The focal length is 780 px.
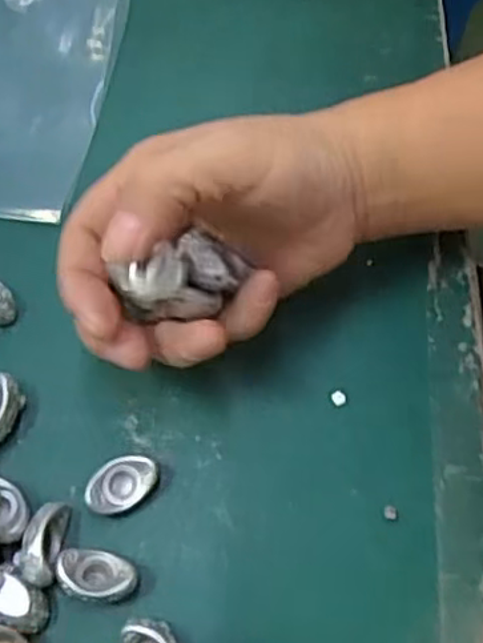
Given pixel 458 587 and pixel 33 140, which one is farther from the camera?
pixel 33 140

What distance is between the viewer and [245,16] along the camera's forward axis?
15.79 inches

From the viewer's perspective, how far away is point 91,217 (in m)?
0.27

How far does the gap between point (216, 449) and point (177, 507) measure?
25 mm

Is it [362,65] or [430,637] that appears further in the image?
[362,65]

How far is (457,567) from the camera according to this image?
0.956 ft

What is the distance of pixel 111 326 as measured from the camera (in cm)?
26.2

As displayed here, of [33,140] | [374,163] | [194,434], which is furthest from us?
[33,140]

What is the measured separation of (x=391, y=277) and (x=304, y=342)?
0.164 ft

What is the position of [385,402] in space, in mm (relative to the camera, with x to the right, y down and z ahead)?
(56, 31, 315)

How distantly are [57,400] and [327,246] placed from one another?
12.1cm

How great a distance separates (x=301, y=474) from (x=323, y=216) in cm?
9.7

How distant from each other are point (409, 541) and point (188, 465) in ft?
0.27

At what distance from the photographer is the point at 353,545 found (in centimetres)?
29.3

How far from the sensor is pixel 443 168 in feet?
0.95

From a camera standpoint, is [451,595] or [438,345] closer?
[451,595]

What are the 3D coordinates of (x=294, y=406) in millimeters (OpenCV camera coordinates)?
(21, 32, 313)

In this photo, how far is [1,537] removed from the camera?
11.14 inches

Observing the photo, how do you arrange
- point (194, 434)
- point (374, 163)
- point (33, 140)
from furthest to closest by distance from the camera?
point (33, 140), point (194, 434), point (374, 163)

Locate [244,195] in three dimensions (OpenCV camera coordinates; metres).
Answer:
(0.001, -0.041, 0.249)

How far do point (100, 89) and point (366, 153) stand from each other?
15.3cm

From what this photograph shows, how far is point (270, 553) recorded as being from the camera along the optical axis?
29.1cm

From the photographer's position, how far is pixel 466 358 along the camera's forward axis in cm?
32.2
